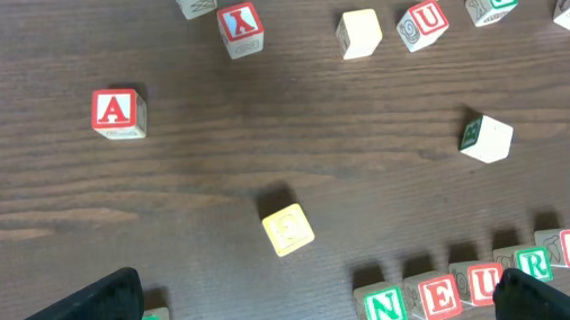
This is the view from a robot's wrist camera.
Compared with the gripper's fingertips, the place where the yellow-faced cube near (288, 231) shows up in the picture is higher.
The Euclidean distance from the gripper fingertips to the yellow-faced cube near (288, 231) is 17.6 cm.
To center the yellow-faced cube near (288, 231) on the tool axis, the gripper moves 1.9 cm to the left and 9.3 cm down.
